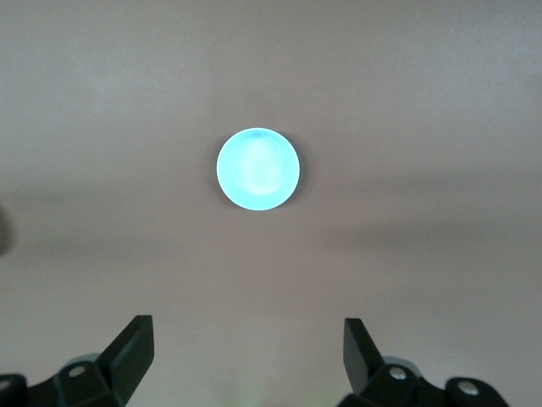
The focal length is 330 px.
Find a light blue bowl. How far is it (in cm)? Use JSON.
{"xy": [258, 161], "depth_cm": 51.2}
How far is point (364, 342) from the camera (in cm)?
12.3
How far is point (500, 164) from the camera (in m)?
0.505
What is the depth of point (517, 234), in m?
0.535
